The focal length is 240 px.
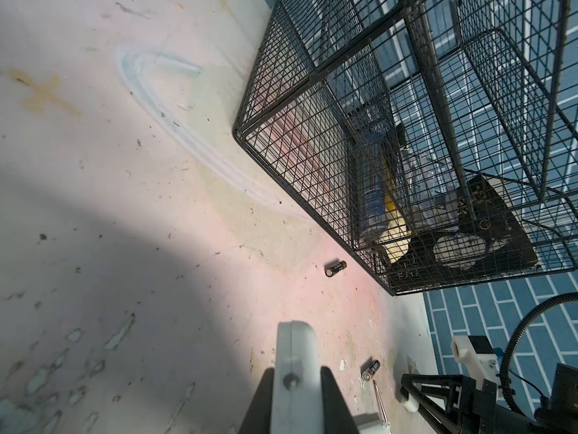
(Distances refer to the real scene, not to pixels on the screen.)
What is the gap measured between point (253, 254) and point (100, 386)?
11.2 cm

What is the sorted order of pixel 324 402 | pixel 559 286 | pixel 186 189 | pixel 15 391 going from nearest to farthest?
pixel 324 402, pixel 15 391, pixel 186 189, pixel 559 286

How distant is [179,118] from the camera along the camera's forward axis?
6.89 inches

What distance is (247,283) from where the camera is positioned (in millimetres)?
177

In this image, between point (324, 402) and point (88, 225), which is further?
point (88, 225)

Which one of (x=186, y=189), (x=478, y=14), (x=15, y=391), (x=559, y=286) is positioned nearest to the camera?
(x=15, y=391)

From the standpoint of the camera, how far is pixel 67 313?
9.8 cm

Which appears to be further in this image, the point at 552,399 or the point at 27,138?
the point at 552,399

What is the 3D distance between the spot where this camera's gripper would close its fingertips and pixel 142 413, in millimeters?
73

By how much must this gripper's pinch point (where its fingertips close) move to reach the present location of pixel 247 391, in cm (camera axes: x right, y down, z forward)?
(-2.8, 4.6, 5.8)

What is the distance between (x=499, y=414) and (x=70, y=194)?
427 millimetres

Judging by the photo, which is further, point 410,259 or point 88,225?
point 410,259

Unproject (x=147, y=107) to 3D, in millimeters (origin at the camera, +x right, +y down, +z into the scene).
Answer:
(-87, -63, 159)

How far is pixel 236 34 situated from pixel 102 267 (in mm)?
258

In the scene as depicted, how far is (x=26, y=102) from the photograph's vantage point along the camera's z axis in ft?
0.368

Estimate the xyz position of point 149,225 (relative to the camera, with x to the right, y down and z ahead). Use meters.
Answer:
(-0.076, 0.005, 0.135)

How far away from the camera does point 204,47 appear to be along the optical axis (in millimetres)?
222

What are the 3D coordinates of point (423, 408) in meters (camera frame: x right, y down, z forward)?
(0.176, 0.232, 0.292)

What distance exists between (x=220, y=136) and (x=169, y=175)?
0.063 m

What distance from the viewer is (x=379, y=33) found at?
0.144 metres

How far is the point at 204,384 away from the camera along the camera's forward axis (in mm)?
130

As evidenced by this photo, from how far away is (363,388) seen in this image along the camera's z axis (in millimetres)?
264

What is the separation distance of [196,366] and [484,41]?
1.794 feet

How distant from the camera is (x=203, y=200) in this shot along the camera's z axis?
0.555ft

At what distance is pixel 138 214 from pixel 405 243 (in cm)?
33.6

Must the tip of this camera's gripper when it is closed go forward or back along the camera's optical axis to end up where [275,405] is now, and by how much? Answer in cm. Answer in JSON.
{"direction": "back", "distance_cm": 3.1}

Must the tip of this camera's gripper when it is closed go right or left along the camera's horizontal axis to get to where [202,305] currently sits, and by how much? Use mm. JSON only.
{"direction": "left", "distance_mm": 54}
